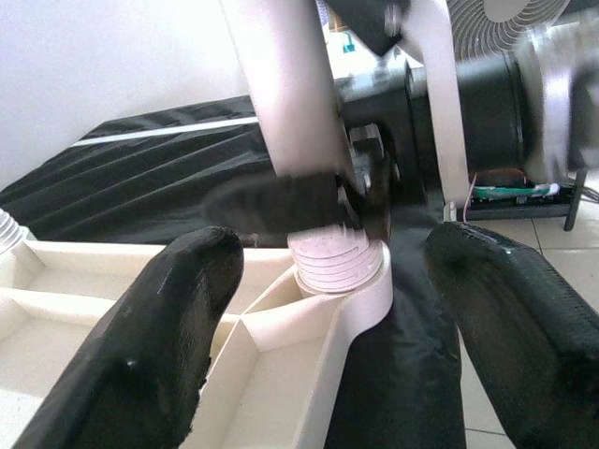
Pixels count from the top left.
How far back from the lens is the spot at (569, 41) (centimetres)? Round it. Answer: Maybe 12 centimetres.
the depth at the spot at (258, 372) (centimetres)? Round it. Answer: It's 22 centimetres away.
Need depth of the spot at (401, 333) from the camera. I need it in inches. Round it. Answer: 9 inches or so.
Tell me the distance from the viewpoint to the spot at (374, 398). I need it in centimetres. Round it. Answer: It's roughly 20 centimetres from the lens.
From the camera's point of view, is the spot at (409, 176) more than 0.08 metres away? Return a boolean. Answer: True
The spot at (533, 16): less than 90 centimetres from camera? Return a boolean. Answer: True
